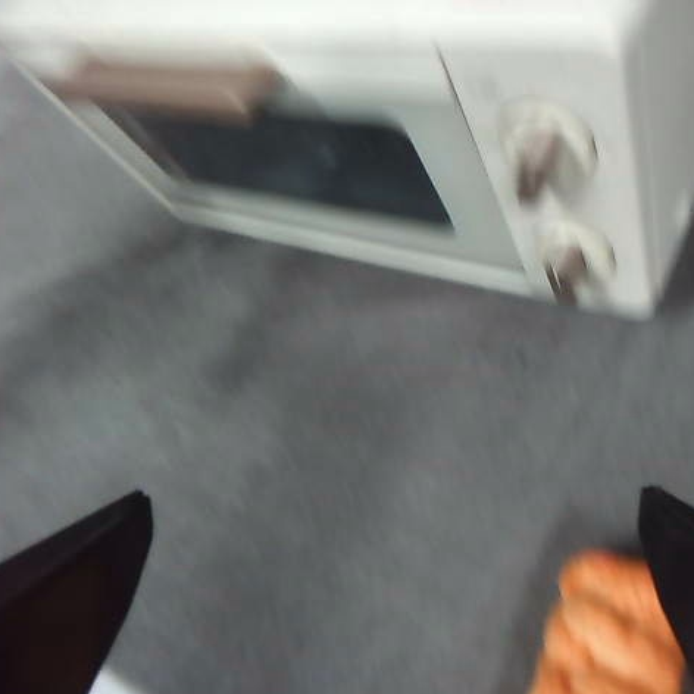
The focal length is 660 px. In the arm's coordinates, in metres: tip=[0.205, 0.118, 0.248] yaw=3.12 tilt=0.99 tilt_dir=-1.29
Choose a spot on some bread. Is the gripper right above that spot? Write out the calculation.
Bread: at (612, 638)
Where the gripper would land: (580, 652)
Error right in the picture ≈ 0.013 m
Error up in the picture ≈ 0.005 m
Picture right, in the arm's axes = (cos(yaw), sin(yaw)) = (cos(3.12), sin(3.12)) = (-1.000, 0.022)
Picture up, in the arm's axes = (-sin(yaw), cos(yaw)) = (-0.022, -1.000)
Move = error right × picture right + error up × picture up = 0.013 × (-1.000, 0.022) + 0.005 × (-0.022, -1.000) = (-0.013, -0.005) m
New position = tip + move = (0.205, 0.118) + (-0.013, -0.005) = (0.192, 0.113) m
Distance to move = √((-0.013)² + (-0.005)²) = 0.014 m
Lined up (within 0.02 m)? 0.014 < 0.02, so yes
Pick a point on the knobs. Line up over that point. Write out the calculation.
Knobs: at (553, 147)
Where the gripper would land: (580, 652)
Error right in the picture ≈ 0.033 m (measured in the arm's xy plane; from this camera angle, the point appears left of the landing spot)
Error up in the picture ≈ 0.152 m
Picture right, in the arm's axes = (cos(yaw), sin(yaw)) = (cos(3.12), sin(3.12)) = (-1.000, 0.022)
Picture up, in the arm's axes = (-sin(yaw), cos(yaw)) = (-0.022, -1.000)
Move = error right × picture right + error up × picture up = 0.033 × (-1.000, 0.022) + 0.152 × (-0.022, -1.000) = (-0.036, -0.151) m
New position = tip + move = (0.205, 0.118) + (-0.036, -0.151) = (0.169, -0.033) m
Distance to move = √((-0.036)² + (-0.151)²) = 0.155 m
Already lined up (within 0.02 m)? 0.155 ≥ 0.02, so no
